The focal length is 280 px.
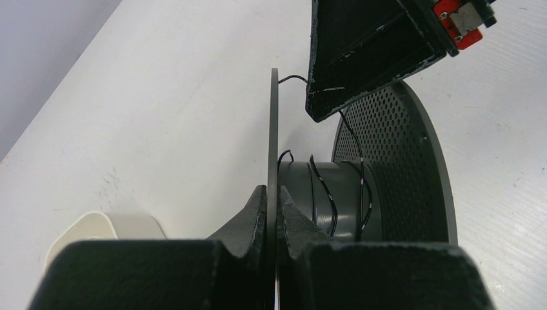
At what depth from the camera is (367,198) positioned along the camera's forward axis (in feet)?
0.57

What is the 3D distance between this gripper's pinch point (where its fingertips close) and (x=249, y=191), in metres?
0.20

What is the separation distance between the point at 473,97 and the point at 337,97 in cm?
21.9

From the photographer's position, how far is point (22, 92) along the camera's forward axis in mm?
480

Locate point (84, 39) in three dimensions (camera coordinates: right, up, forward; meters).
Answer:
(-0.334, 0.222, 0.495)

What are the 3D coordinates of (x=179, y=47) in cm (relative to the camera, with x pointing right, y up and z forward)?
(-14.3, 17.9, 42.9)

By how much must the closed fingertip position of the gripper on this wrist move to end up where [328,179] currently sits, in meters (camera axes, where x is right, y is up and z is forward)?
(0.037, 0.009, 0.034)

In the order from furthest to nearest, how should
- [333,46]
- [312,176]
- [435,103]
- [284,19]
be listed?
[284,19]
[435,103]
[312,176]
[333,46]

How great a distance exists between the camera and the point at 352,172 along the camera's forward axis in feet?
0.61

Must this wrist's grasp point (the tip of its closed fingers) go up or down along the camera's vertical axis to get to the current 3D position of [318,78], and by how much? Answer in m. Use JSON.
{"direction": "up", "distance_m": 0.067}

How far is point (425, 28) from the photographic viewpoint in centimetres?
10.6

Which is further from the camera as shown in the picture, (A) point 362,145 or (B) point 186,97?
(B) point 186,97

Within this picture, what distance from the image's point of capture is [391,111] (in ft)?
0.51

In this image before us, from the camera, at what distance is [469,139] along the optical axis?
28.3 centimetres

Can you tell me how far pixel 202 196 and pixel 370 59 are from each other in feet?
0.92

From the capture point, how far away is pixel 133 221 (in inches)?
13.25

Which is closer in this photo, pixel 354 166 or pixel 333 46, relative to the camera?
pixel 333 46

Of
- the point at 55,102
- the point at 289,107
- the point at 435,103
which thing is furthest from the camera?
the point at 55,102

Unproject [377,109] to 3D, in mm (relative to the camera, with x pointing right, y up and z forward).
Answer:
(64, 34, 173)

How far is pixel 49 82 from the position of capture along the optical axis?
1.637 ft

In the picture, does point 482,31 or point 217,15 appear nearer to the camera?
point 482,31

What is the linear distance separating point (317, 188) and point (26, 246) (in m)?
0.50

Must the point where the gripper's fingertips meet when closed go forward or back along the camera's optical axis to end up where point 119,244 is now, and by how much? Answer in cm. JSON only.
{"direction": "back", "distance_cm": 11.4}

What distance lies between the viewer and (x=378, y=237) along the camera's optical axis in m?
0.16

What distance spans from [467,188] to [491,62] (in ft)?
0.45

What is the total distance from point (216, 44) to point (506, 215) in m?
0.40

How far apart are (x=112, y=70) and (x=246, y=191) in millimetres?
322
